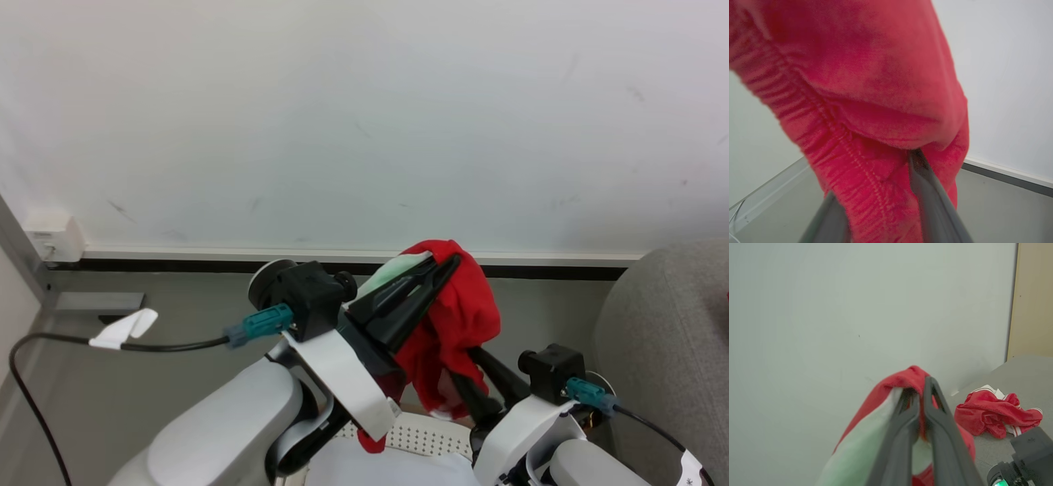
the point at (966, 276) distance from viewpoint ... 1.04 metres
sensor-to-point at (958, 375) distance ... 1.17 metres
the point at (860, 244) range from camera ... 0.64 metres
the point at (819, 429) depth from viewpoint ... 0.67 metres
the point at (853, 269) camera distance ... 0.65 metres
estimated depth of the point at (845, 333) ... 0.67 metres
